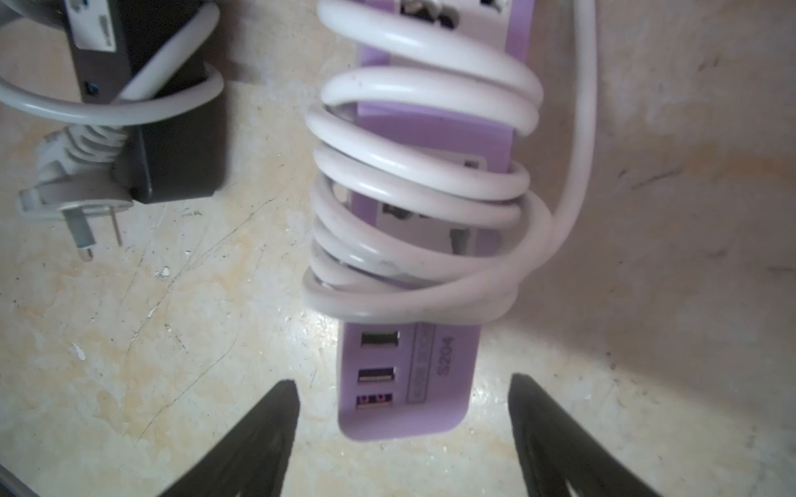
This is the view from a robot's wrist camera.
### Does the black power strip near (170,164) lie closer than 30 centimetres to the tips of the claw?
Yes

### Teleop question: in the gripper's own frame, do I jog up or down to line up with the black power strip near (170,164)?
Up

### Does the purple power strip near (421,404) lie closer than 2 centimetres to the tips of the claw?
Yes

